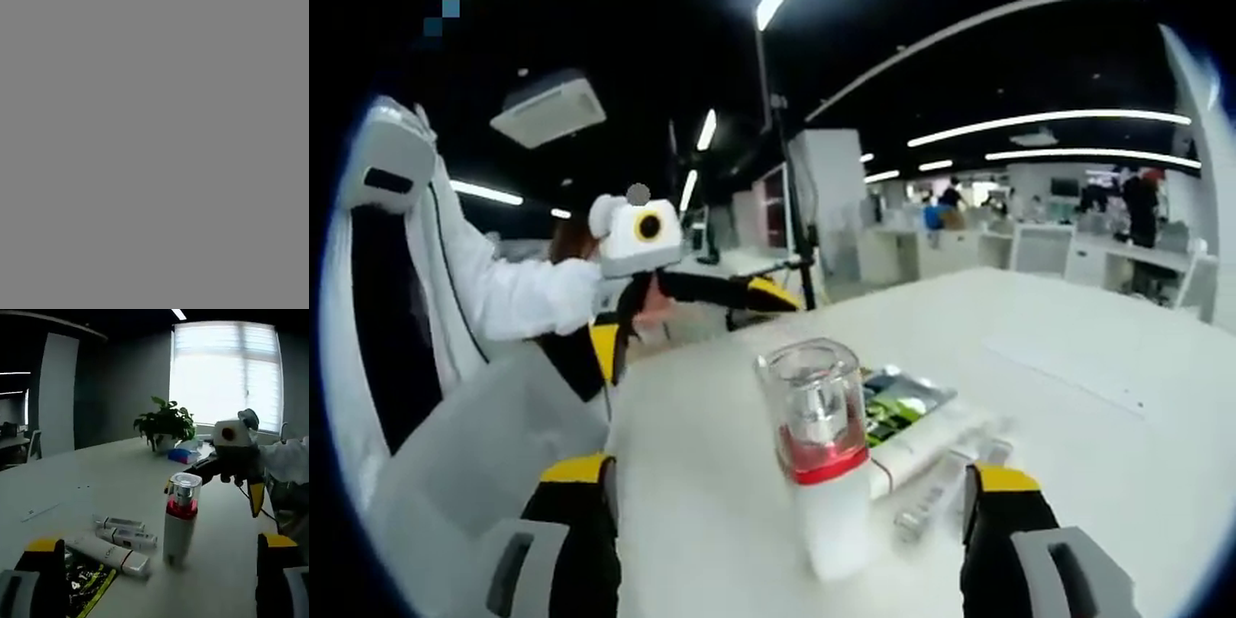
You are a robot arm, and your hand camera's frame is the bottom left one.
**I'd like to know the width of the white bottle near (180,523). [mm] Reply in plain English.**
The width of the white bottle near (180,523) is 41 mm.

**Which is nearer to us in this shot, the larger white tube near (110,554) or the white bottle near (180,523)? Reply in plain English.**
Comparing the larger white tube near (110,554) and the white bottle near (180,523), the smaller distance from the camera belongs to the white bottle.

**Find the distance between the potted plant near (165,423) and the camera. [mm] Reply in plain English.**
The camera sees the potted plant near (165,423) at a depth of 976 mm.

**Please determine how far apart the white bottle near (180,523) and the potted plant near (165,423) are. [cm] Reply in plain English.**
The vector from the white bottle near (180,523) to the potted plant near (165,423) has a length of 84 cm.

